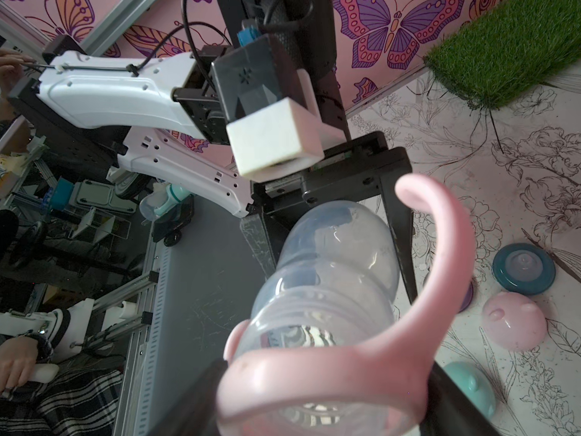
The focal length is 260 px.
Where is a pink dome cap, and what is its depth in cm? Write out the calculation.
Position in the image: (514, 321)
Edge pixels: (501, 347), (526, 297)
Span in the image = √((526 - 501)² + (347 - 297)²) = 56 px
True span ≈ 6.5 cm
Distance = focal length · true span / span in the image = 260 · 6.5 / 56 = 30.2 cm
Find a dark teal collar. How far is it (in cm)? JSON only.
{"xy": [524, 267], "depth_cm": 33.8}
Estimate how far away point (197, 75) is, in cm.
22.8
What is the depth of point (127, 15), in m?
0.47
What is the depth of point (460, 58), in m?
0.51
